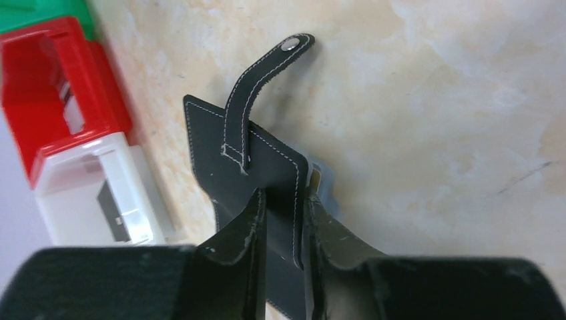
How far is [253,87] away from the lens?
0.131 metres

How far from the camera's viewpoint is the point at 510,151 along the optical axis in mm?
109

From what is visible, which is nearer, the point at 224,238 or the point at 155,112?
the point at 224,238

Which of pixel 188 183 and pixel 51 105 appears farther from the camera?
pixel 51 105

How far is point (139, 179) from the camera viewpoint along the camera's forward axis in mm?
272

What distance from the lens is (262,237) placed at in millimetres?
113

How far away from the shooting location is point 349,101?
14.6 centimetres

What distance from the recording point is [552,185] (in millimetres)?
103

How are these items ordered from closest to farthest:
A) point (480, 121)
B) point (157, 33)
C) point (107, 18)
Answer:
point (480, 121), point (157, 33), point (107, 18)

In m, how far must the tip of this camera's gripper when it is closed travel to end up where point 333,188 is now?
0.030

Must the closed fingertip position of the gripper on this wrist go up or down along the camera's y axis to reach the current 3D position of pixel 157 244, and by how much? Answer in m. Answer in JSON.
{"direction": "down", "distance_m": 0.059}

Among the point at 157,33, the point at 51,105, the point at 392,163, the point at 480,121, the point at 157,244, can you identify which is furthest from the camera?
the point at 51,105

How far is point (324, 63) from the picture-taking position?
14.9 centimetres

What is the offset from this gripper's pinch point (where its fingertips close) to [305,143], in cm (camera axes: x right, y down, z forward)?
(1.0, -2.9, 2.0)

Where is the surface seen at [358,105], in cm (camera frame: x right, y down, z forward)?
(3.5, -2.7, 14.3)

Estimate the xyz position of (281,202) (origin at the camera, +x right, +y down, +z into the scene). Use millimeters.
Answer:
(-3, 20, 137)

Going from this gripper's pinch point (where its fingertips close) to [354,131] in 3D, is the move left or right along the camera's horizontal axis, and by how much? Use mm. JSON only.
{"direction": "right", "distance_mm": 34}

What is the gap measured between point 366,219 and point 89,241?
0.368m

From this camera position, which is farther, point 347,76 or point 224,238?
point 347,76

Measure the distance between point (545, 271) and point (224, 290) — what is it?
5.02 inches

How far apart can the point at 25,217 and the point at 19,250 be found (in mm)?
57

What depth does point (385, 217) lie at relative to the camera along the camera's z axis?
0.148 meters

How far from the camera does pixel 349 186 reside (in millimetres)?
157

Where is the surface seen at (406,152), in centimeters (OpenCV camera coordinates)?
(5.5, -0.4, 13.4)

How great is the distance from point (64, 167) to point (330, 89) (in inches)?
10.61

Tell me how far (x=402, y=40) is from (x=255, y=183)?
0.312 feet
